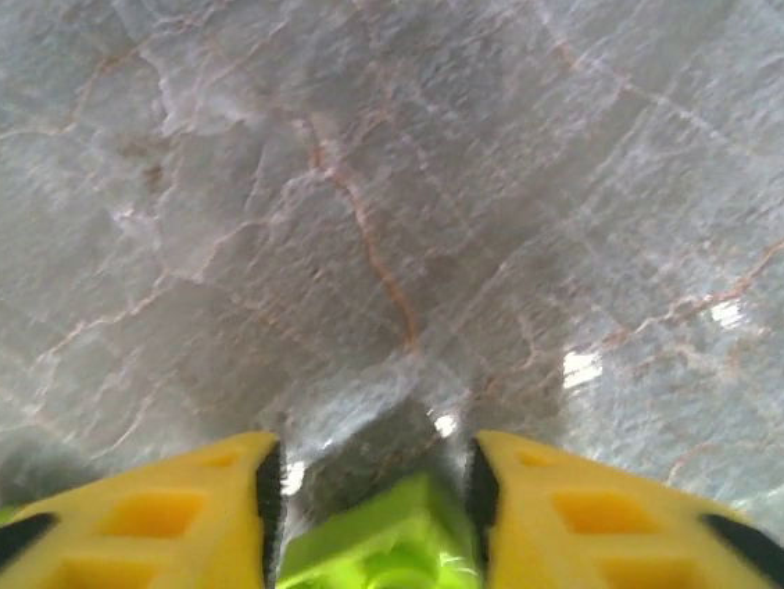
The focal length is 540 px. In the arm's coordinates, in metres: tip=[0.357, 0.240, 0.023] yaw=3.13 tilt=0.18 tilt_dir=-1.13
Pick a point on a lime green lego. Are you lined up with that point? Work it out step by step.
Lime green lego: at (378, 539)
Where the gripper would land: (378, 437)
Gap right in the picture ≈ 0.001 m
Gap up in the picture ≈ -0.009 m
Picture right, in the arm's axes = (cos(yaw), sin(yaw)) = (cos(3.13), sin(3.13)) = (-1.000, 0.012)
Picture up, in the arm's axes = (-sin(yaw), cos(yaw)) = (-0.012, -1.000)
Move = gap right * picture right + gap up * picture up = 0.001 * (-1.000, 0.012) + (-0.009) * (-0.012, -1.000) = (-0.001, 0.009) m
Target = tip + move = (0.357, 0.240) + (-0.001, 0.009) = (0.356, 0.249) m
Length of the move = sqrt((-0.001)^2 + 0.009^2) = 0.009 m
Lined up (within 0.02 m)? 0.009 < 0.02, so yes
